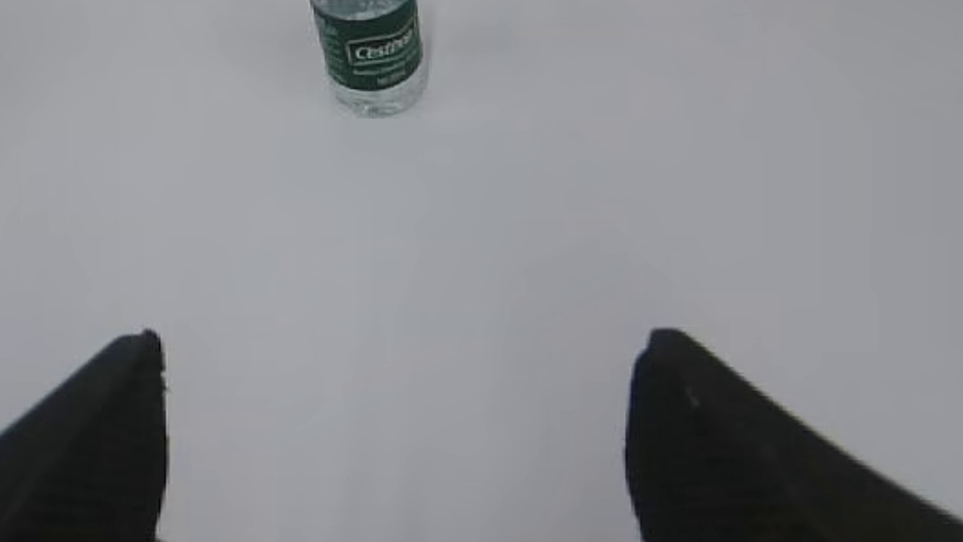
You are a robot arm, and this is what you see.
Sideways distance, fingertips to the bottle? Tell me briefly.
The left/right displacement of the bottle relative to the tool tip is 0.7 centimetres left.
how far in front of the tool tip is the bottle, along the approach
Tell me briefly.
The axial distance from the jaws to the bottle is 35.6 centimetres.
